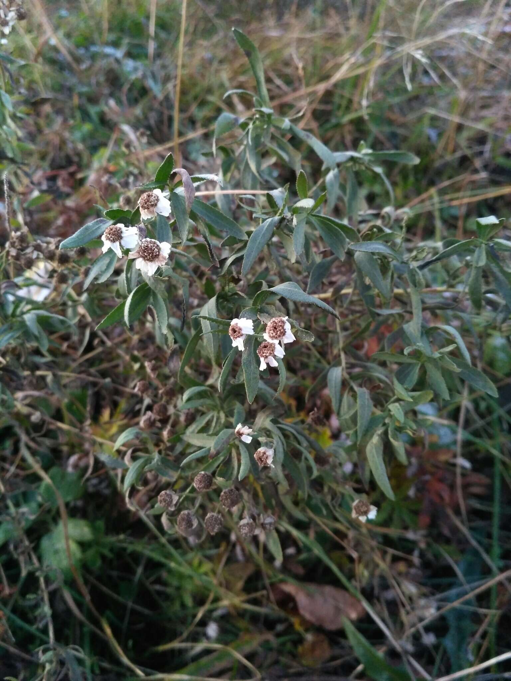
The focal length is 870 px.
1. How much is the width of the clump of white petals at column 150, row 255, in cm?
Approximately 1.5 centimeters.
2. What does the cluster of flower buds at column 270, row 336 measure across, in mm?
Approximately 25 millimeters.
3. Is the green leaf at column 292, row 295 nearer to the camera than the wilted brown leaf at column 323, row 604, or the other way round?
The green leaf.
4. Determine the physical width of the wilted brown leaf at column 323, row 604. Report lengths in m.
Approximately 0.022 meters.
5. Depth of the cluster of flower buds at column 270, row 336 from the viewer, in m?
Approximately 0.321 meters.
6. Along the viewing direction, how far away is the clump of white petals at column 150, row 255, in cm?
Approximately 33.1 centimeters.
